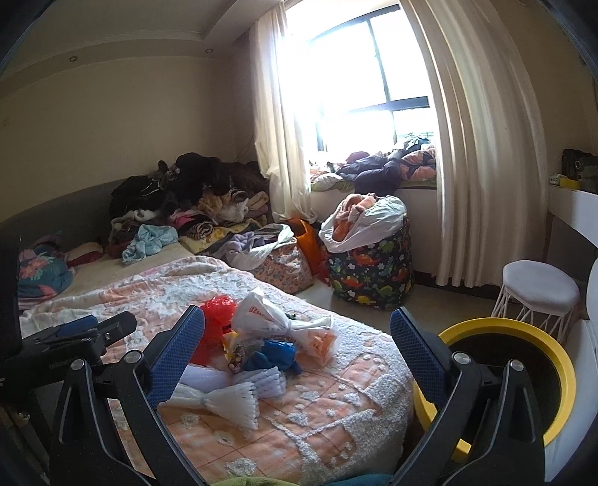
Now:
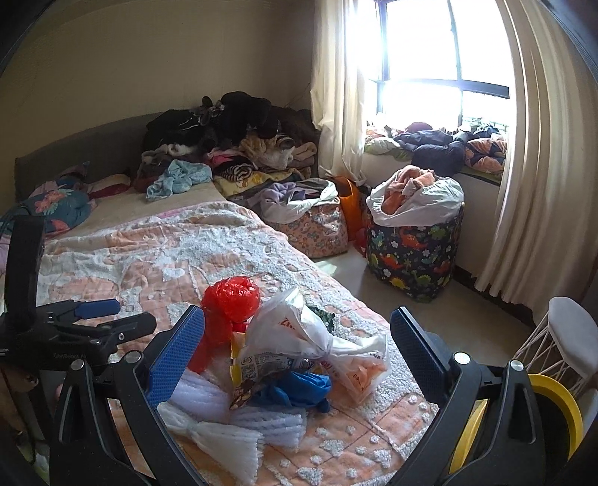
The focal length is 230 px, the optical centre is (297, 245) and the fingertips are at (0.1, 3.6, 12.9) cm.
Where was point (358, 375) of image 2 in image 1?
[316, 344]
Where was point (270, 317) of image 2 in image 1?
[243, 306]
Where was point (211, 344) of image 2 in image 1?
[208, 344]
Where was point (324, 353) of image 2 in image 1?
[287, 329]
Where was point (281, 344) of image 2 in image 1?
[254, 324]
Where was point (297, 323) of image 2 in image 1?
[261, 306]
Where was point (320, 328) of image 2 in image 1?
[279, 311]
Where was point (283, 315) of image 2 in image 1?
[251, 304]
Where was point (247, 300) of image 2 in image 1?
[229, 307]
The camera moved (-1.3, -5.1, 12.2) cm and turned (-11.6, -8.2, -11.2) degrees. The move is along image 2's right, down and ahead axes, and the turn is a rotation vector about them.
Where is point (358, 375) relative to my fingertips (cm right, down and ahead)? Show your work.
In image 1: (316, 344)
Lens distortion: too large to triangulate
Estimated depth ≈ 20.1 cm
Right of the camera ≈ 6.2 cm
Down from the camera ≈ 13.3 cm
Offset = (right, down, depth) - fingertips = (6.2, 13.3, 20.1) - (0.1, 3.6, 12.9) = (6.1, 9.7, 7.2) cm
Would the fingertips close on that exact spot? no
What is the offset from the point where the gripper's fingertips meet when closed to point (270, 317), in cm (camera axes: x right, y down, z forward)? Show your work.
In image 1: (243, 306)
Lens distortion: small
With the camera's turn undone = (243, 306) rotated by (11.6, 8.2, 11.2) degrees = (272, 250)
Shift in y = 250 - 317 = -67 px
Pixels from centre = 250 - 245 = 5 px
Depth = (focal length * move down - pixels from centre * move ahead) / shift = (230 * (-5.1) - 5 * 12.2) / (-67) = (-1173 - 61) / (-67) = -1234 / (-67) = 18.4 cm
Right of the camera ≈ -2.3 cm
Down from the camera ≈ 6.0 cm
Offset = (right, down, depth) - fingertips = (-2.3, 6.0, 18.4) - (0.1, 3.6, 12.9) = (-2.4, 2.4, 5.5) cm
Would the fingertips close on that exact spot? no
